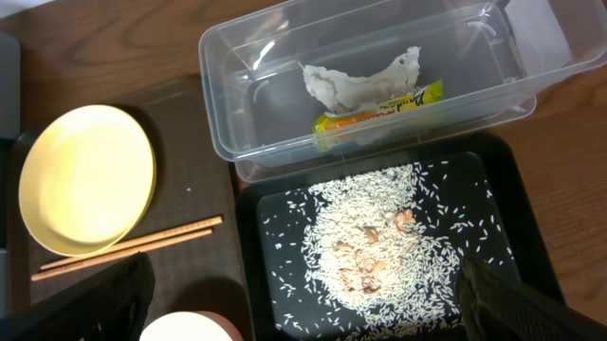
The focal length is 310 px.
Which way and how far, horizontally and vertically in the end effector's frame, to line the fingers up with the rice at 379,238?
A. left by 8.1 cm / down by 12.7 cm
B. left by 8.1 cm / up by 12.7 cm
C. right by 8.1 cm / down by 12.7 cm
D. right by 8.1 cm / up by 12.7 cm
C
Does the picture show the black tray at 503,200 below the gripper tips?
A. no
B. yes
A
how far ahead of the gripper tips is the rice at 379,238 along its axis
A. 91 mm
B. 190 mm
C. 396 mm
B
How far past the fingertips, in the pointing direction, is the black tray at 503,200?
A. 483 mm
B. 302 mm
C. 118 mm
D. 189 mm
D
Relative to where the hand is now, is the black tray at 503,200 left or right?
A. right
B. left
A
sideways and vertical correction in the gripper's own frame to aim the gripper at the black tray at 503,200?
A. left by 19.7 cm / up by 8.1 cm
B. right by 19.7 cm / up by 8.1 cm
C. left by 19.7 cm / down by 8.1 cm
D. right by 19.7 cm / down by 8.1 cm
D
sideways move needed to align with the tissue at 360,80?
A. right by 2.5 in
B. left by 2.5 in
A
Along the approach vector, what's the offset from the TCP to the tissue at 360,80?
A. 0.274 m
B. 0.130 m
A
